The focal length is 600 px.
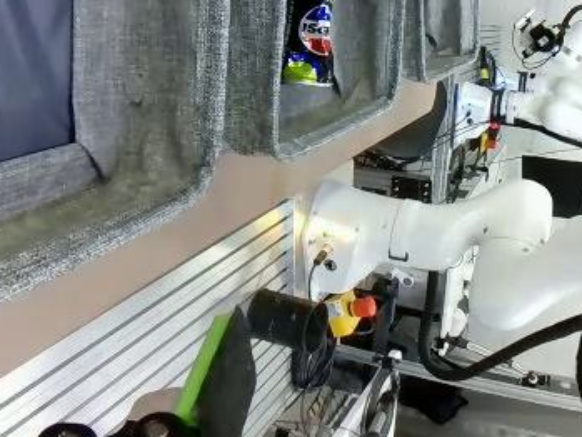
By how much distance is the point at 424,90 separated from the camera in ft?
3.38

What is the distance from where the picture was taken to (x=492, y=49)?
243.4 centimetres

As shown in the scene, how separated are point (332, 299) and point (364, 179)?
46.85 inches

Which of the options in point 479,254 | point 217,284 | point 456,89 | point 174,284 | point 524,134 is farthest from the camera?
point 524,134

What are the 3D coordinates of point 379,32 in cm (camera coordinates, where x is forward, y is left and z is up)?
(62.8, -9.3, 20.1)

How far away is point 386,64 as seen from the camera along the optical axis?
639mm

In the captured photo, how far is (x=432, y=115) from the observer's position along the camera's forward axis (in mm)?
1676

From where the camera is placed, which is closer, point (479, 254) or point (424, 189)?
point (479, 254)

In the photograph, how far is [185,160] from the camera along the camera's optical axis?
13.92 inches

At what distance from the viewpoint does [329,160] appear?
71.1 cm

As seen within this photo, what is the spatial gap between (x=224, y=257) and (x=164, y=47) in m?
0.50

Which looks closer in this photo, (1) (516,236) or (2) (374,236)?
(1) (516,236)

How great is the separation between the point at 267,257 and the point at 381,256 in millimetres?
193

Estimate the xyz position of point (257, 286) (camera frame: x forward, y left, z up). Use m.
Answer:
(0.924, 0.052, -0.104)

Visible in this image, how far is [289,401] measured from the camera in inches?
42.86

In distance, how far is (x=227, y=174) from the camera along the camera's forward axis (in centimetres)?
52.1

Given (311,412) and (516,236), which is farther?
(311,412)

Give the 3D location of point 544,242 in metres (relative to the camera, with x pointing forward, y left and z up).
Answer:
(0.835, -0.371, -0.040)

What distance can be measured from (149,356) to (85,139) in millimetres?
414

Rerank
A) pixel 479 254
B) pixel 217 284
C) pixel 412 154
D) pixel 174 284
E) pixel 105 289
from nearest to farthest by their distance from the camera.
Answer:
1. pixel 105 289
2. pixel 174 284
3. pixel 217 284
4. pixel 479 254
5. pixel 412 154

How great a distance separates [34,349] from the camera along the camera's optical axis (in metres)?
0.35

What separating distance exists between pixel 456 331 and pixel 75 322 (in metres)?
2.06

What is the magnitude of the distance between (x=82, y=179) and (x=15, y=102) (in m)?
0.07
